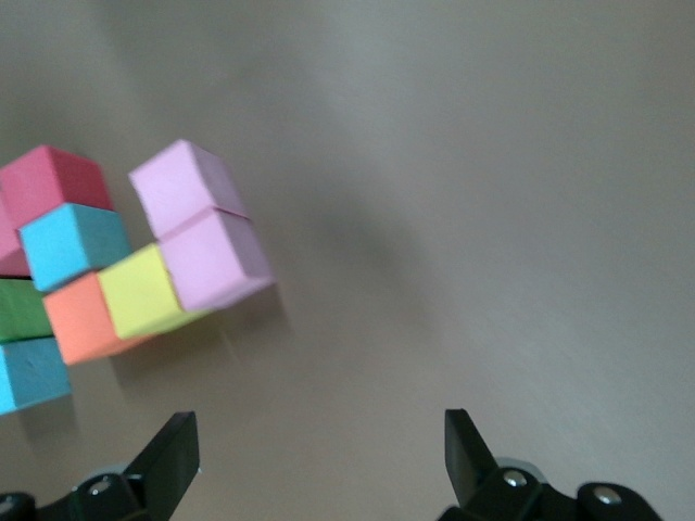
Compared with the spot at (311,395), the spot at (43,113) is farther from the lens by 9 cm.
